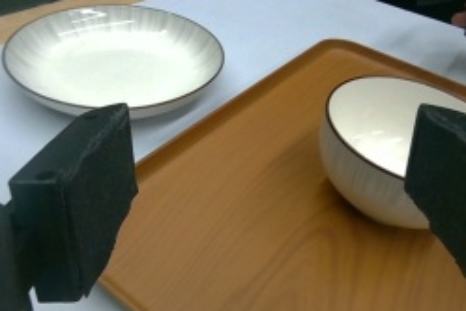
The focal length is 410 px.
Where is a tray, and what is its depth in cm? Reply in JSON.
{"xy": [279, 285], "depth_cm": 22.6}
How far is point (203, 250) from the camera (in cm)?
23.7
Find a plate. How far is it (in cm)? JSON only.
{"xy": [96, 57], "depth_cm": 38.2}
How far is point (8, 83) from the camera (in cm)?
34.3
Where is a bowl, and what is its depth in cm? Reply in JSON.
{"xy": [373, 103], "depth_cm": 29.8}
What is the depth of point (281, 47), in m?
0.46
